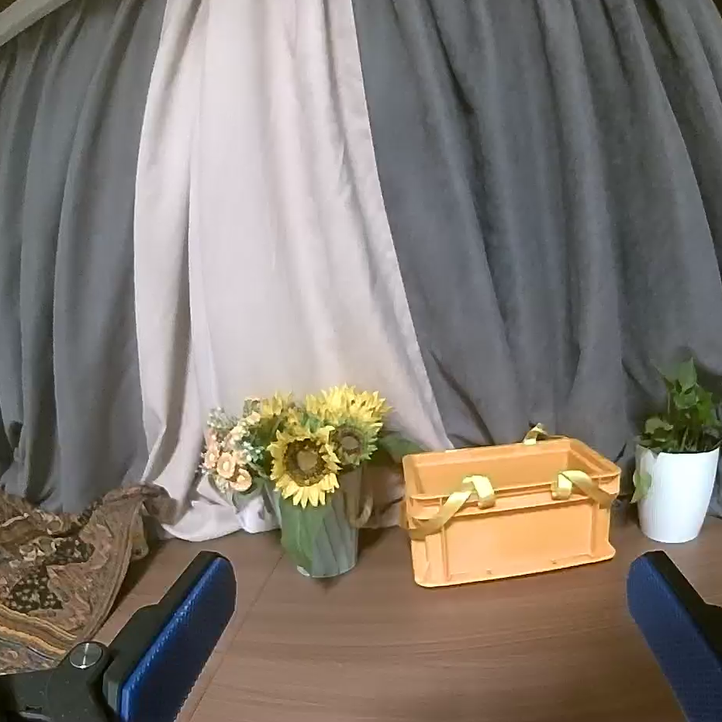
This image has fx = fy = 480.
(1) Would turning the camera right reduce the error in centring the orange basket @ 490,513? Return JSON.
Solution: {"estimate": "yes"}
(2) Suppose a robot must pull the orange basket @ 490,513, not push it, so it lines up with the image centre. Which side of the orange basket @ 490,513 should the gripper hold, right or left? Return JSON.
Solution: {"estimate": "left"}
